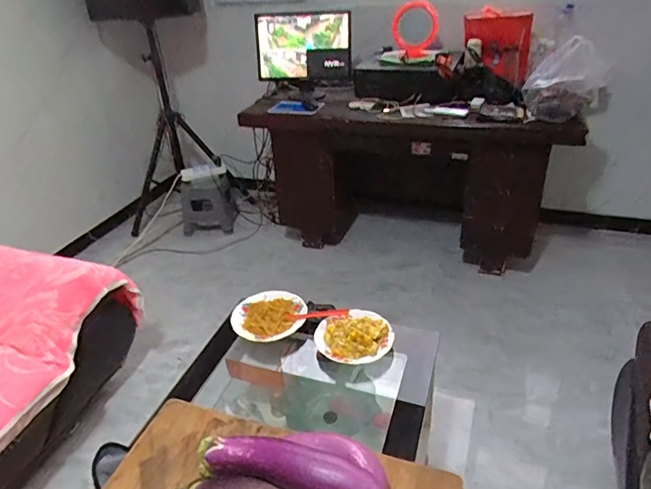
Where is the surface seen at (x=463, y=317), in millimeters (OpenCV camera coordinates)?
(532, 282, 1839)

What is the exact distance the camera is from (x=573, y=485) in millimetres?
1366

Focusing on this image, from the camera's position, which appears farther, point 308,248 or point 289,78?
point 308,248

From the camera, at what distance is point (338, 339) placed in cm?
117.9

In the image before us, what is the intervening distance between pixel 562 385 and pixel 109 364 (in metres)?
1.559

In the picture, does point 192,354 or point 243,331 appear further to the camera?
point 192,354

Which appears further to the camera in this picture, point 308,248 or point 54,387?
point 308,248

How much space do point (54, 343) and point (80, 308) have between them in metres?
0.117

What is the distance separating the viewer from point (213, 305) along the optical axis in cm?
205.4

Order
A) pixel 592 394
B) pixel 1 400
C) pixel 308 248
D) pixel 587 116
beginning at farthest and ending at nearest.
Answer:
1. pixel 308 248
2. pixel 587 116
3. pixel 592 394
4. pixel 1 400

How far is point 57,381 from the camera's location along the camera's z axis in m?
1.329

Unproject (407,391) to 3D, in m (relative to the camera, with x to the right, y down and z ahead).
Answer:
(0.205, 0.367, 1.187)

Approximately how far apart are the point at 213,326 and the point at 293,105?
0.980 m

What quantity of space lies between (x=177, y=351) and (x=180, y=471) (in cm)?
125.6

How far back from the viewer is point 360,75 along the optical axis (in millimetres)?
2148

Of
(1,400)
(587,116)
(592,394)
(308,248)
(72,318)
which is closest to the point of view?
(1,400)

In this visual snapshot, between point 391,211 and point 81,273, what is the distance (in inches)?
60.56

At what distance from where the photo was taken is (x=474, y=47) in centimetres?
198.2

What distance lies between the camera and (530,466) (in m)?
1.396

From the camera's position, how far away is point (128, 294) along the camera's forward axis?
1.602 meters

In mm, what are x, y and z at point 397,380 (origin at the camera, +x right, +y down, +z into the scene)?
(179, 336, 1181)

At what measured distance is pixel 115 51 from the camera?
231.9cm

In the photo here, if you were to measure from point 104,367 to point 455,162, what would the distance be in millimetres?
1529
